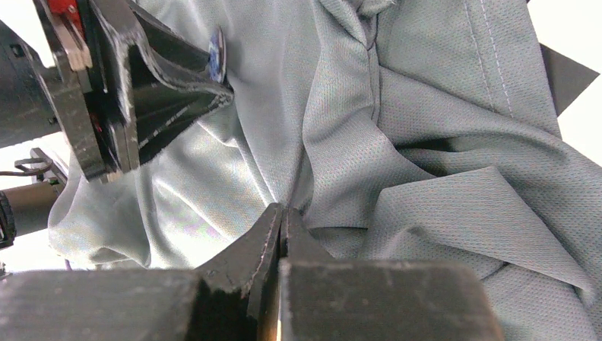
<question>If I'm looking through this camera, how far away is the garment at (433, 182)? I need it in meters.</question>
<answer>0.124 metres</answer>
<question>Which one is less deep in the scene, the spot at (549, 66) or the brooch at (217, 54)?</question>
<answer>the spot at (549, 66)</answer>
<question>what is distance between the garment at (433, 182) and the brooch at (217, 54)
I need it in meters.</question>
<answer>0.152 metres</answer>
<question>Find the distance between the spot at (392, 120) and the camera. I need it in meters.</question>
<answer>0.153 metres</answer>
<question>Depth of the spot at (419, 87) from the viewer? I need it in meters.</question>
<answer>0.148 metres</answer>
